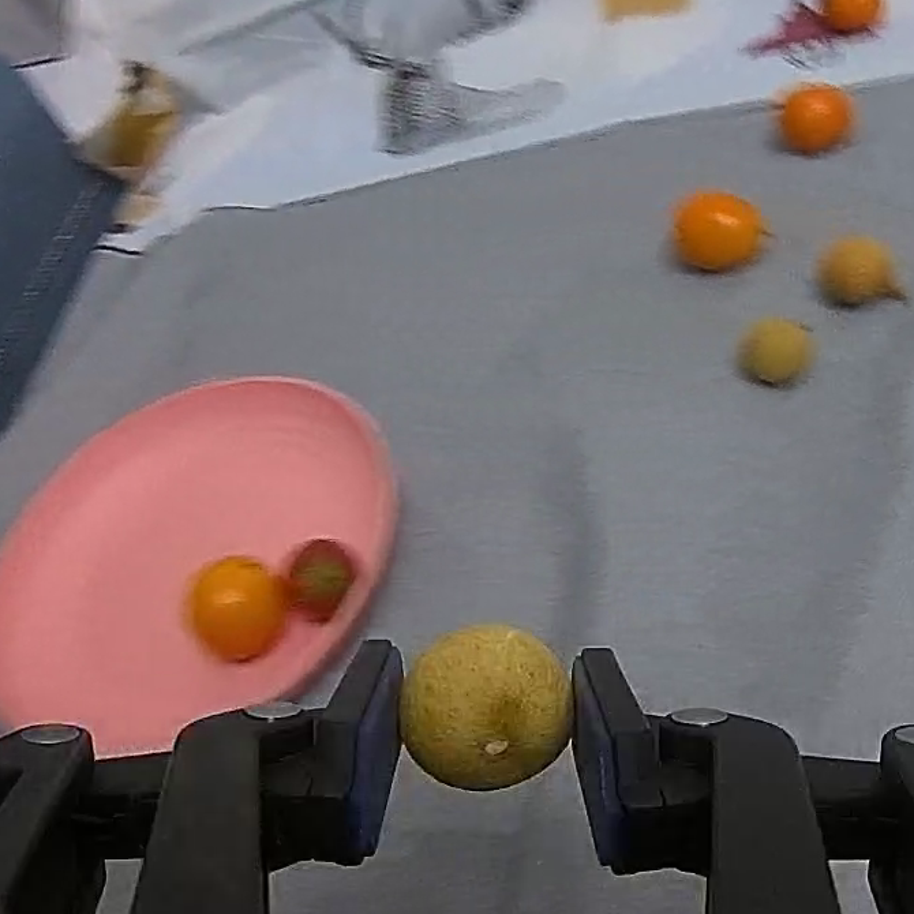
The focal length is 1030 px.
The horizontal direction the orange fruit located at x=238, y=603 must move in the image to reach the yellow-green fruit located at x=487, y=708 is right.
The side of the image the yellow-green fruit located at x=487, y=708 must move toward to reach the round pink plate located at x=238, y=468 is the left.
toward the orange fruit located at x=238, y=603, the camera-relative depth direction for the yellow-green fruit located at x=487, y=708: farther
